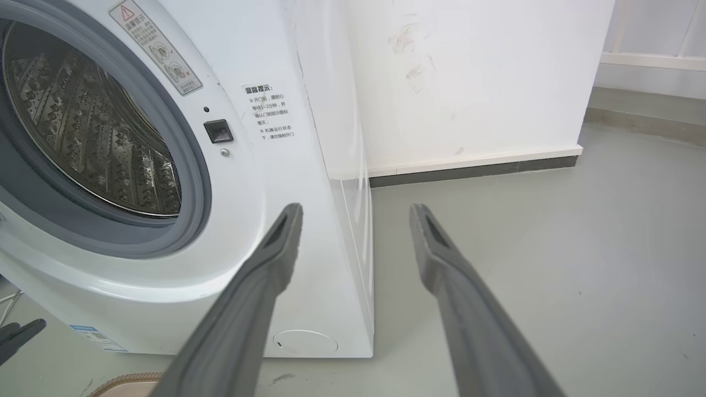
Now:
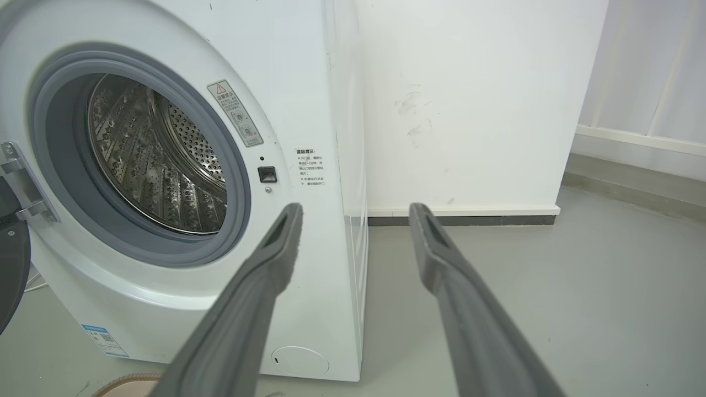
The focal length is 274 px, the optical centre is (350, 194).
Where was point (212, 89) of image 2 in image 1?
[116, 15]
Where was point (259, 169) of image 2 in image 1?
[206, 124]
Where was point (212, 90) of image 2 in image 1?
[116, 16]
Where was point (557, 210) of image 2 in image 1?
[579, 150]
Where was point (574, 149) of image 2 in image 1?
[596, 82]
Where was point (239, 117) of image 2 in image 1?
[162, 51]
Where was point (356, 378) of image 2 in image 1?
[369, 354]
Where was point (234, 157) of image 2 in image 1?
[170, 112]
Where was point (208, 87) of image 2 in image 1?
[111, 12]
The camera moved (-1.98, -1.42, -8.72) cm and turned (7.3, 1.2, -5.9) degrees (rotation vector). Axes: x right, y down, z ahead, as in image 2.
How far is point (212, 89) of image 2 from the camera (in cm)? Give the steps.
Match in image 1: (116, 15)
Lens distortion: too large to triangulate
Depth ≈ 31.3 cm
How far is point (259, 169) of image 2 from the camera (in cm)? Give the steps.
Match in image 1: (206, 124)
Lens distortion: small
Corrected for the turn = (206, 124) rotated by (-7.3, -1.2, 5.9) degrees = (209, 145)
Shift in x = 209 - 259 = -50 px
Pixels from centre = 209 - 350 = -141 px
Depth = (focal length × move right - pixels from centre × move ahead) / shift = (274 × (-1.98) - (-141) × (-8.72)) / (-50) = (-542.52 - 1229.52) / (-50) = -1772.04 / (-50) = 35.4 cm
